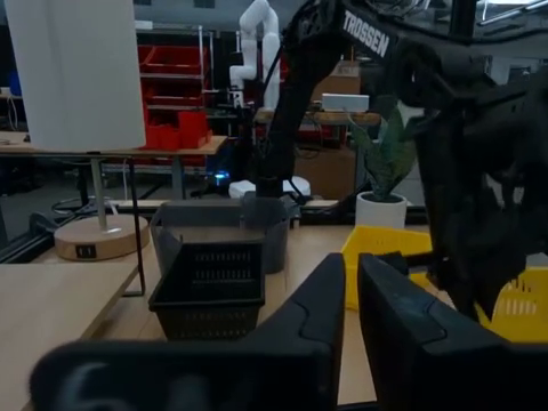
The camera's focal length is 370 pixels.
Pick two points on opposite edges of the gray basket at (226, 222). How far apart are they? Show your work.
Real size ≈ 19.8 cm
Edge pixels: (152, 236), (287, 235)
Apparent size = sqrt((287 - 152)^2 + (236 - 235)^2) = 135 px
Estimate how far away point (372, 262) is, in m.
0.10
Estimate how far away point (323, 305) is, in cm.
7.1
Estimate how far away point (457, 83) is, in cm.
29.3
